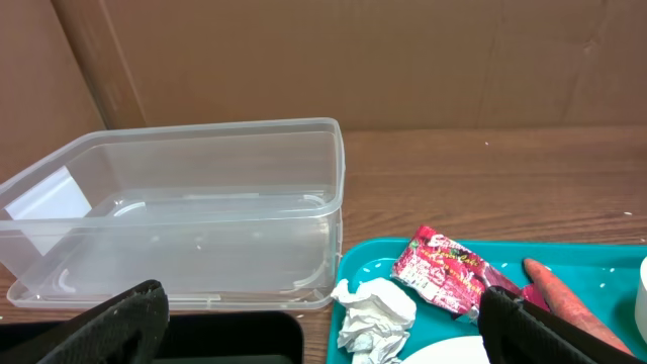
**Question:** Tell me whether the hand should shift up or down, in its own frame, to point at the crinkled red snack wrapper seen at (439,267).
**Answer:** Down

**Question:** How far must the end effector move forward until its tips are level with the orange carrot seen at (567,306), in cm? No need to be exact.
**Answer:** 11 centimeters

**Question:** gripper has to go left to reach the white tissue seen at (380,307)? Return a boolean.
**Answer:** False

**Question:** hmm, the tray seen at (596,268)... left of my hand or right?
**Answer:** Right

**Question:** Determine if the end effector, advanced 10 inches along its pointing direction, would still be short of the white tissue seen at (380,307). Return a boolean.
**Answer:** False

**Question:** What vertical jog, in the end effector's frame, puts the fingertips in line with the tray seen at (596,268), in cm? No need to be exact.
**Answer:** 13 centimeters down

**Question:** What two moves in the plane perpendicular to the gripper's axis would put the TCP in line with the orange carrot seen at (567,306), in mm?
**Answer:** 186 millimeters to the right; 122 millimeters down

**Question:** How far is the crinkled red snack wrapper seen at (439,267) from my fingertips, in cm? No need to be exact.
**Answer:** 23 centimeters

